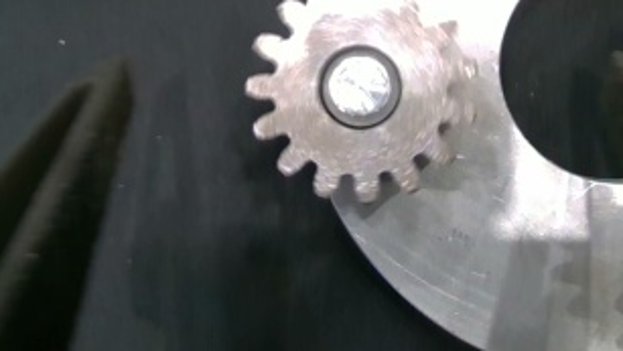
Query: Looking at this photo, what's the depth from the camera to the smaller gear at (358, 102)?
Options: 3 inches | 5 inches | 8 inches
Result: 5 inches
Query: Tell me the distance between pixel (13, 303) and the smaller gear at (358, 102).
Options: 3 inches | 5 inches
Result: 3 inches
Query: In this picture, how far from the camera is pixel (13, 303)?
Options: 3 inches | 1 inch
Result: 3 inches
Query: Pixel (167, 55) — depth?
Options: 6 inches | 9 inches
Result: 6 inches
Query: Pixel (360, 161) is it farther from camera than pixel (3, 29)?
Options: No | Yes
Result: No
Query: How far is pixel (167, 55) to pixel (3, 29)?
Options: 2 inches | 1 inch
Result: 2 inches
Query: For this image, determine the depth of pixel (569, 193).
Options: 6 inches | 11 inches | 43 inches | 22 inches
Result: 6 inches
